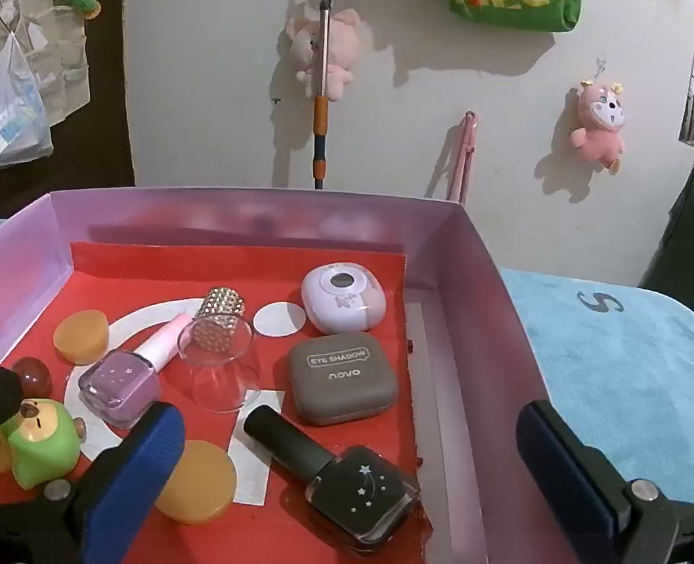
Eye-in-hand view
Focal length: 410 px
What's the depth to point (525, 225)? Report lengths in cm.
Roughly 113.0 centimeters.

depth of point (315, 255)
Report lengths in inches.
I'd estimate 10.4 inches.

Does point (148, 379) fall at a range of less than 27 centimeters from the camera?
Yes.

